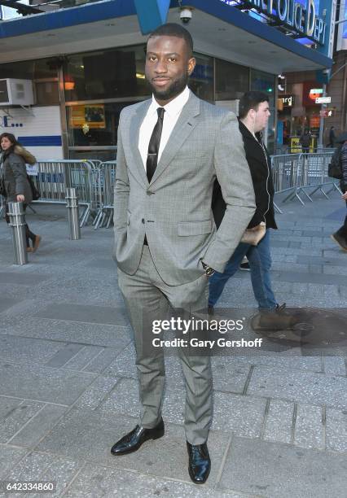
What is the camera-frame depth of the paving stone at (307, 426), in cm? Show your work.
Edges: (308, 404), (308, 448)
Physical size across the view ≈ 26.3 cm
Apparent size = 448 - 404 = 44 px
Focal length ≈ 460 px
Depth = focal length · physical size / apparent size = 460 · 26.3 / 44 = 275.0 cm
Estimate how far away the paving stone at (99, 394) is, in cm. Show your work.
Edges: (109, 375), (84, 408)
Physical size across the view ≈ 28.0 cm
Apparent size = √((109 - 84)² + (408 - 375)²) = 41 px
Depth = focal length · physical size / apparent size = 460 · 28.0 / 41 = 314.1 cm
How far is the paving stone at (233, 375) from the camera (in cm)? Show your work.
Edges: (212, 368), (250, 368)
Physical size across the view ≈ 28.0 cm
Apparent size = 250 - 212 = 38 px
Depth = focal length · physical size / apparent size = 460 · 28.0 / 38 = 338.9 cm
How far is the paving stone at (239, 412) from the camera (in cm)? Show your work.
Edges: (213, 411), (263, 418)
Physical size across the view ≈ 31.7 cm
Apparent size = √((263 - 213)² + (418 - 411)²) = 50 px
Depth = focal length · physical size / apparent size = 460 · 31.7 / 50 = 291.6 cm
